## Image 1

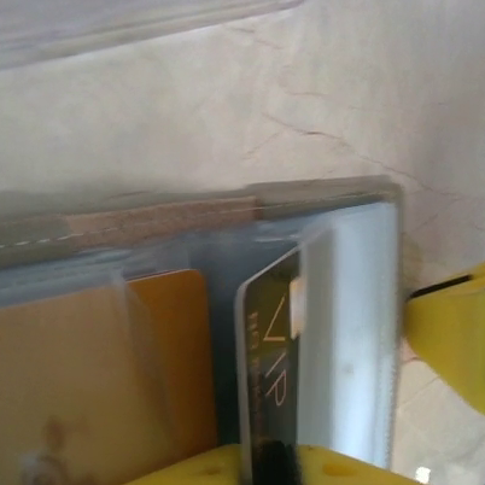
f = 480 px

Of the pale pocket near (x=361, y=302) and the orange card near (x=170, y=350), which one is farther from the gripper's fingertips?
the pale pocket
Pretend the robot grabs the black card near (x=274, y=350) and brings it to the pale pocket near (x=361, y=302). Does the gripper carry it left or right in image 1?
right
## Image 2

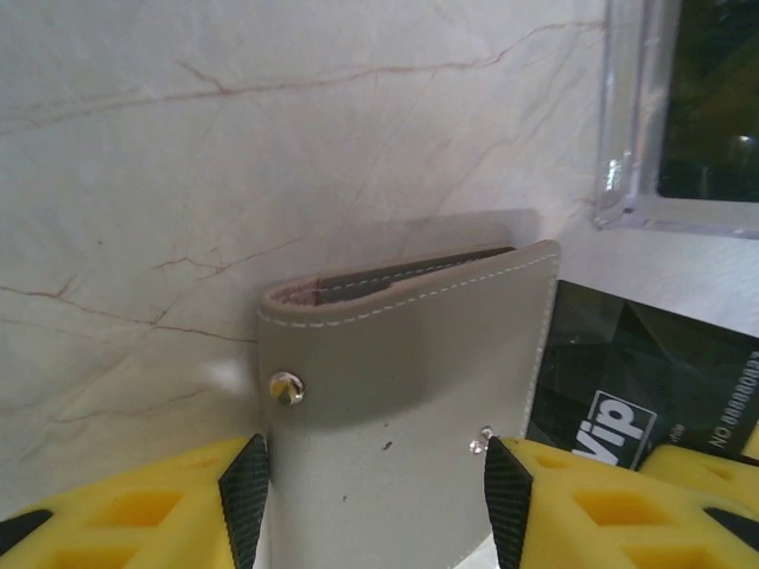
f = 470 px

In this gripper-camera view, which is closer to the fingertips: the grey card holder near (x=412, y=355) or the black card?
the grey card holder
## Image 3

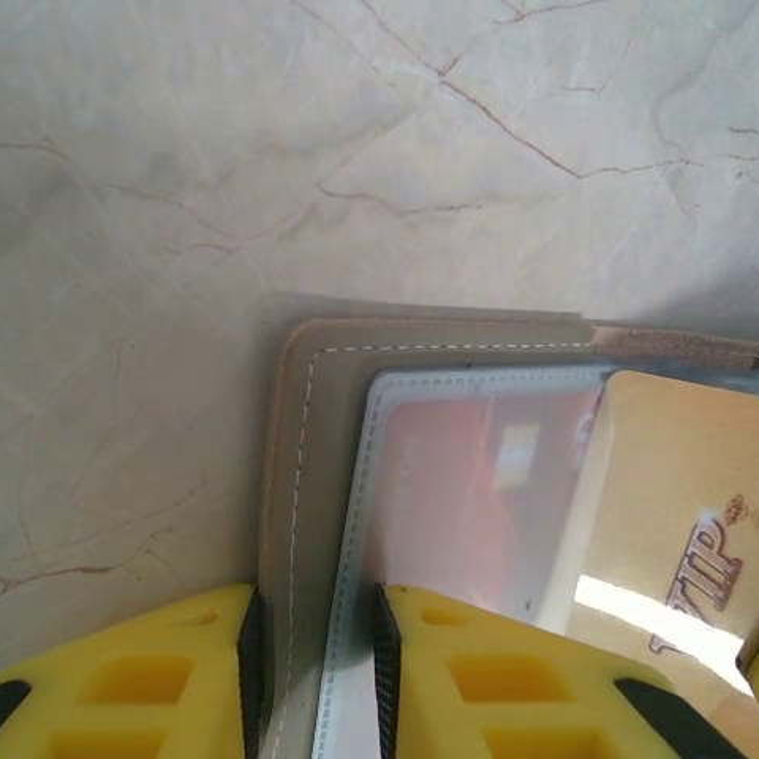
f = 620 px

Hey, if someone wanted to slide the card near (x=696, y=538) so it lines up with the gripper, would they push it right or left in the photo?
left
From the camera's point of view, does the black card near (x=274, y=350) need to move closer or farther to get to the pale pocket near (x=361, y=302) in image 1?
farther
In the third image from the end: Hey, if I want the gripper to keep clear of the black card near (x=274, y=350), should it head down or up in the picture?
down
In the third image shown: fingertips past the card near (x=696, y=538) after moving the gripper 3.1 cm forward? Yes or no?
yes
